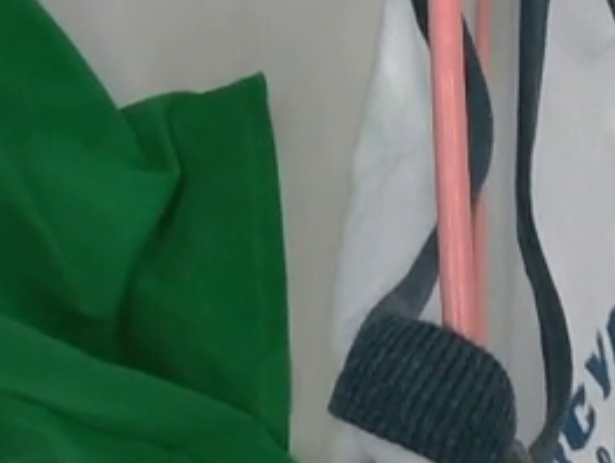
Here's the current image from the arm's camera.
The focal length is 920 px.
Who's farther from the camera here, point 356,415 or point 141,459?
point 141,459

Say which is nearer to the lens: point 309,29 or point 1,169.
point 1,169

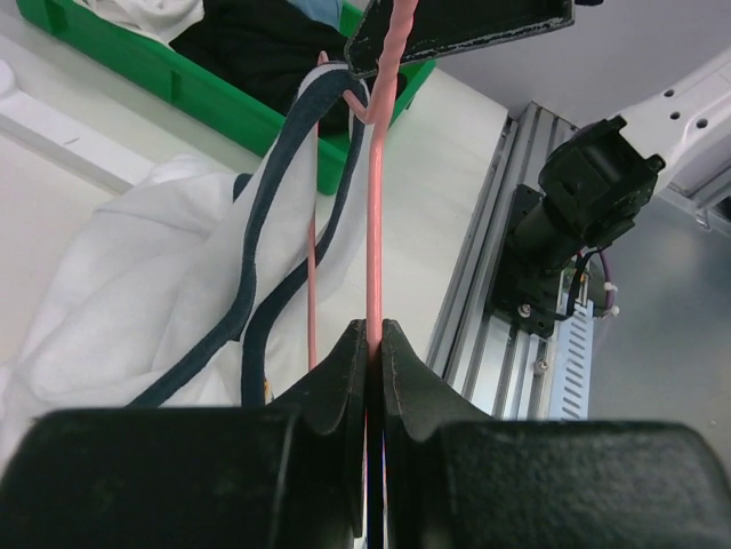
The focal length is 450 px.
Who's farther from the camera here, point 600,319 or point 619,129?
point 600,319

Say which is nearer to the lens: point 509,50 or point 400,77.
point 400,77

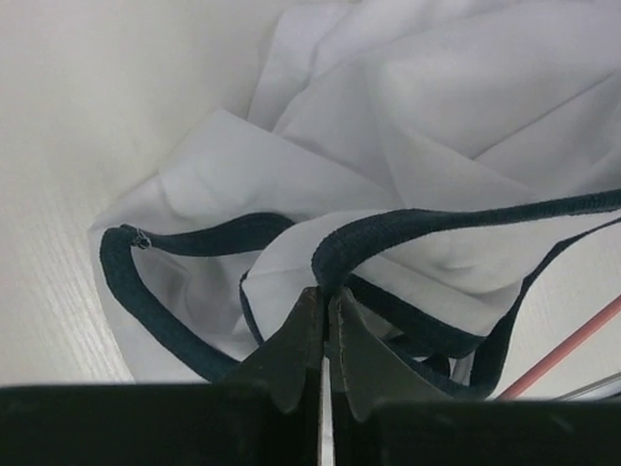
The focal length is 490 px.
Who's farther from the camera here, point 616,242 or point 380,211?
point 616,242

Say which is nearer to the lens: point 283,226 or point 114,192.
point 283,226

